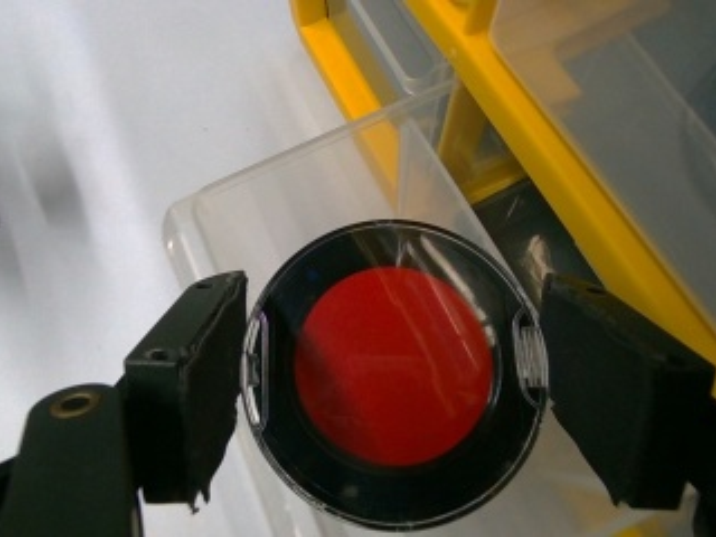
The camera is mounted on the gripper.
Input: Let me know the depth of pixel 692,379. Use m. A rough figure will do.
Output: 0.07 metres
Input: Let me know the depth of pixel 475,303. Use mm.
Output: 90 millimetres
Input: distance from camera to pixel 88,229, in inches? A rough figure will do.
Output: 10 inches
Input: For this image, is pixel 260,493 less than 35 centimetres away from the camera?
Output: yes
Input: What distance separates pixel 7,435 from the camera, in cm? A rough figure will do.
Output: 21 centimetres
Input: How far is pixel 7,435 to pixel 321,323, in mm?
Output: 202 millimetres
